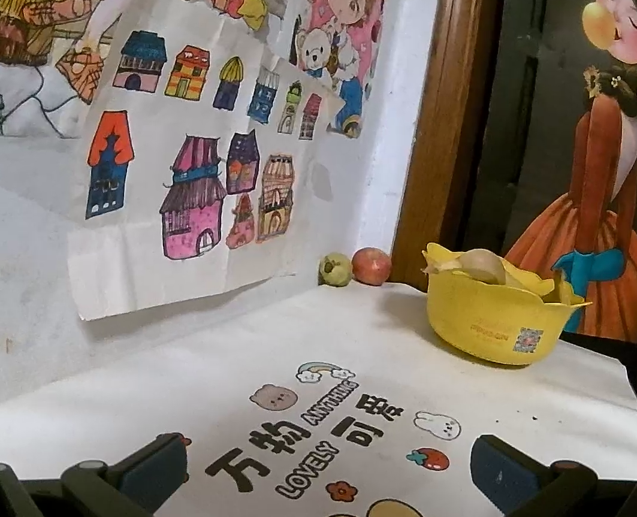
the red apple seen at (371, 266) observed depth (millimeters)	726
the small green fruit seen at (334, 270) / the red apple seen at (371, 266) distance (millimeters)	80
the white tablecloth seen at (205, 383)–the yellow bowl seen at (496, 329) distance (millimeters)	294
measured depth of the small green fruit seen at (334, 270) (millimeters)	677
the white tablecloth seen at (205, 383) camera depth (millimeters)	332
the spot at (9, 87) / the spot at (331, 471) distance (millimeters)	315
